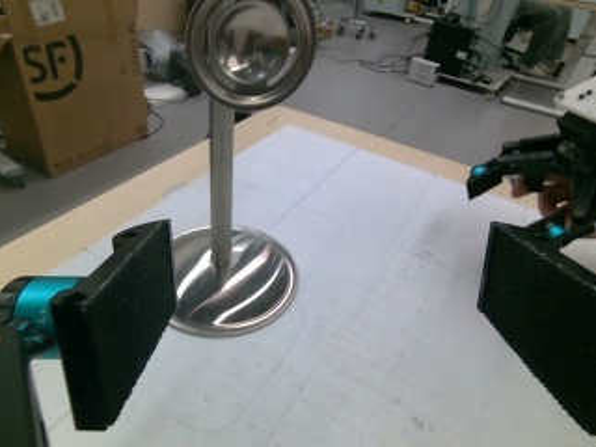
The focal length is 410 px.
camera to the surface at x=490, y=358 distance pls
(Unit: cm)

34.9 centimetres.

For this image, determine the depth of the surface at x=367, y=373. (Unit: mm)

322 millimetres.

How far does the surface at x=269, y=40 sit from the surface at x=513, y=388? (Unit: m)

0.320 metres.

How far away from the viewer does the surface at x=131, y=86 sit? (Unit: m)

1.671 metres.

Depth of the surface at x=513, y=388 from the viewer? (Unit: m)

0.327 metres.

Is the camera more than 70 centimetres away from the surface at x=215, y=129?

Nope.

